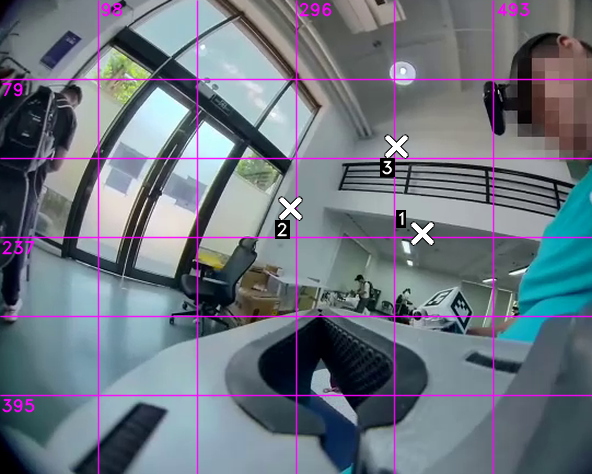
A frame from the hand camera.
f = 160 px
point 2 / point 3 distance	2.96 m
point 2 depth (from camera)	3.06 m
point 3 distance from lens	3.17 m
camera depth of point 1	3.13 m
